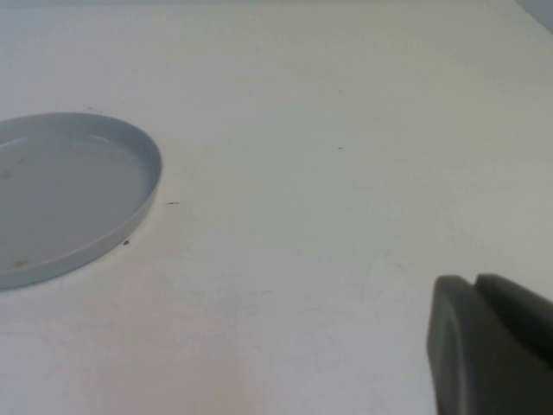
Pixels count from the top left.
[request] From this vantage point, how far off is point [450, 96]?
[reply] That's 52.4 cm.
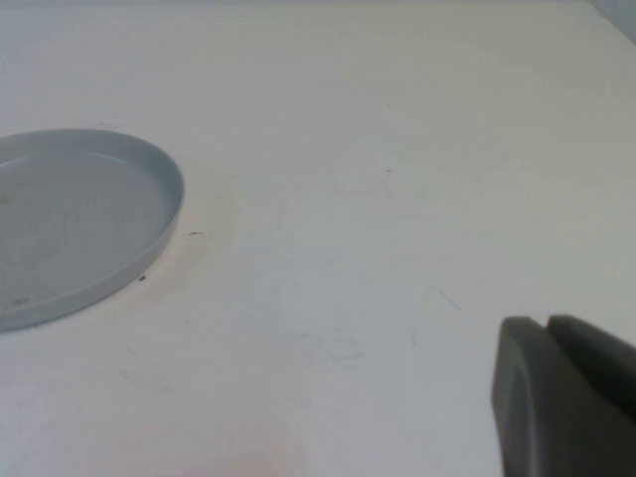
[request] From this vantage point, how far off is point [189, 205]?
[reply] That's 41.1 cm.
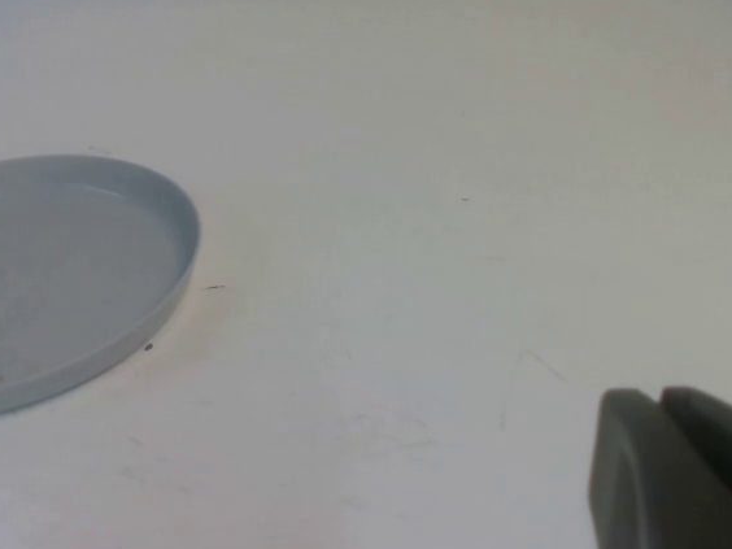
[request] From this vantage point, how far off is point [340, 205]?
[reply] That's 44.6 cm.
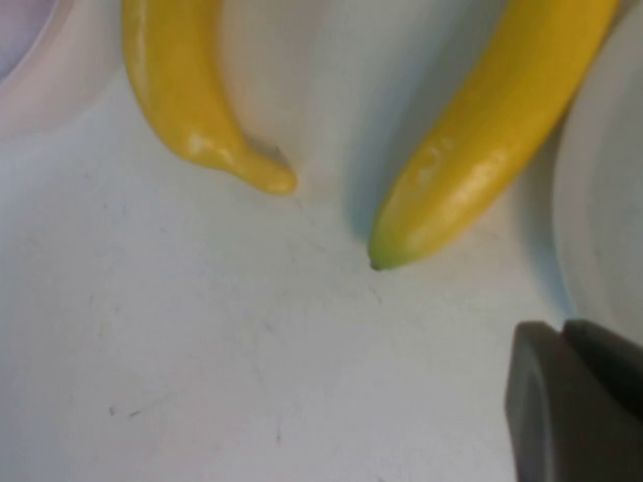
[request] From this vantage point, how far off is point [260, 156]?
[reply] That's 27.0 cm.
